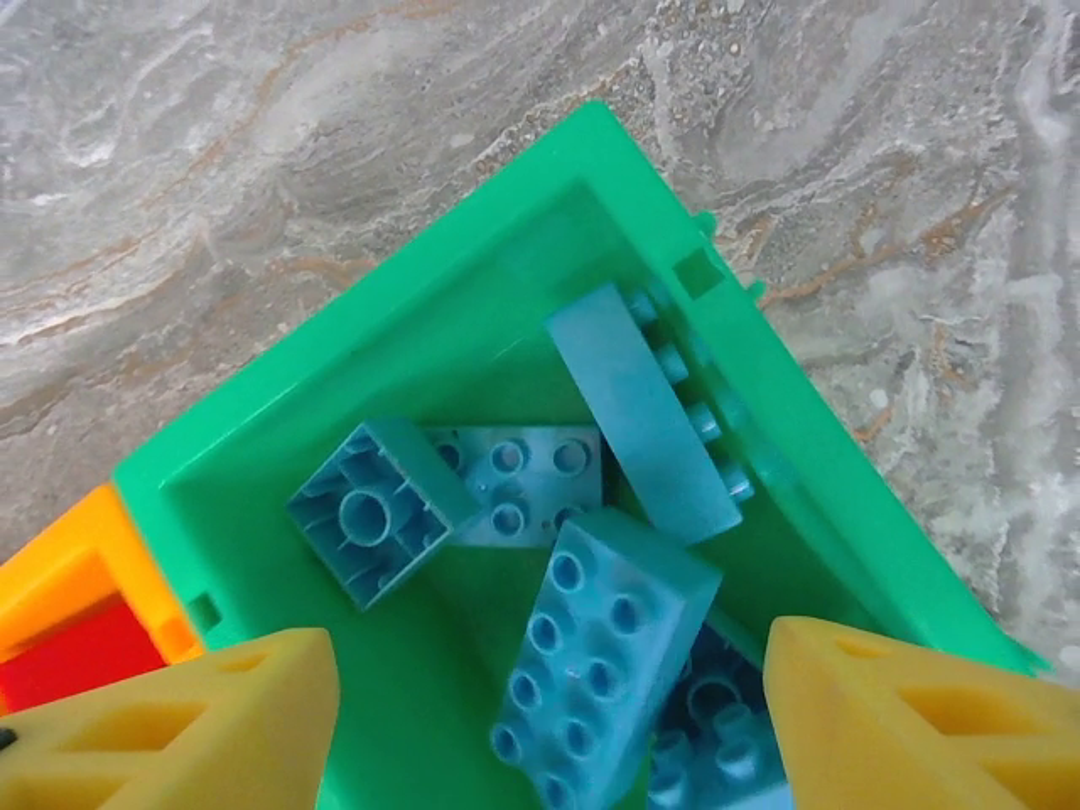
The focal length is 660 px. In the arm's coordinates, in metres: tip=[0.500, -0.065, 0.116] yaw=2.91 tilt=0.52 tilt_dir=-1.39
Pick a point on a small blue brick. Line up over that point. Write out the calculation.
Small blue brick: pixel (625, 599)
Spot straight below the gripper: (596, 582)
Gap right in the image ≈ 0.006 m
Gap up in the image ≈ -0.004 m
Image right, in the arm's axes = (cos(yaw), sin(yaw)) = (cos(2.91), sin(2.91)) = (-0.973, 0.230)
Image up, in the arm's axes = (-sin(yaw), cos(yaw)) = (-0.230, -0.973)
Move = gap right · image right + gap up · image up = 0.006 · (-0.973, 0.230) + (-0.004) · (-0.230, -0.973) = (-0.005, 0.005) m
Target = tip + move = (0.500, -0.065) + (-0.005, 0.005) = (0.495, -0.060) m
Distance to move = √((-0.005)² + 0.005²) = 0.007 m
Lined up before the move (within 0.02 m)? 0.007 < 0.02, so yes
